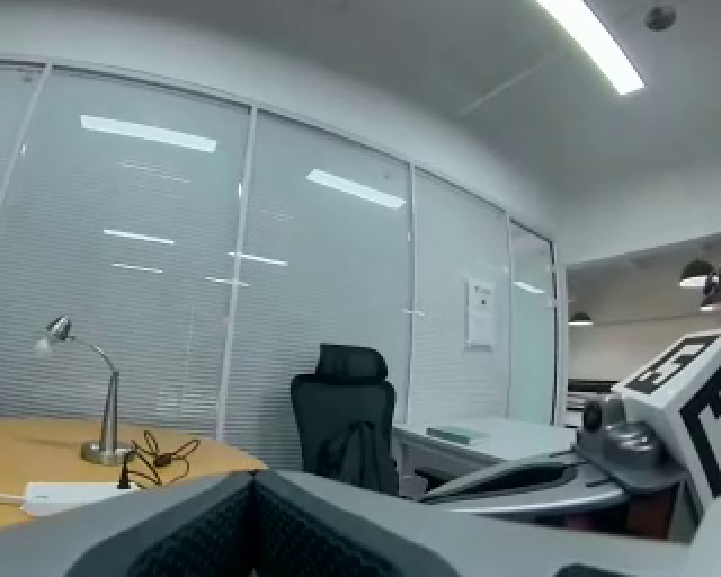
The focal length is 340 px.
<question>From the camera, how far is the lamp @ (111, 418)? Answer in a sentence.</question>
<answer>That's 2.3 ft.</answer>
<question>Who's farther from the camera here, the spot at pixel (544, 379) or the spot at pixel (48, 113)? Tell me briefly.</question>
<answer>the spot at pixel (544, 379)</answer>
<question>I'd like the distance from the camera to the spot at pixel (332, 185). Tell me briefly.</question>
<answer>6.3 ft, roughly.</answer>
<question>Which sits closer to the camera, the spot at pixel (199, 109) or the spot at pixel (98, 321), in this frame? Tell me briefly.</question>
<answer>The spot at pixel (98, 321).</answer>
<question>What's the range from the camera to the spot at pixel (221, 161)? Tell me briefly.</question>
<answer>5.1 ft or so.</answer>
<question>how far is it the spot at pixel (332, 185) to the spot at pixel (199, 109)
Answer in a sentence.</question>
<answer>It comes to 2.7 ft.</answer>
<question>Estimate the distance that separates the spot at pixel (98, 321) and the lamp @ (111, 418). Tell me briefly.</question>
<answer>About 2.0 ft, straight-line.</answer>
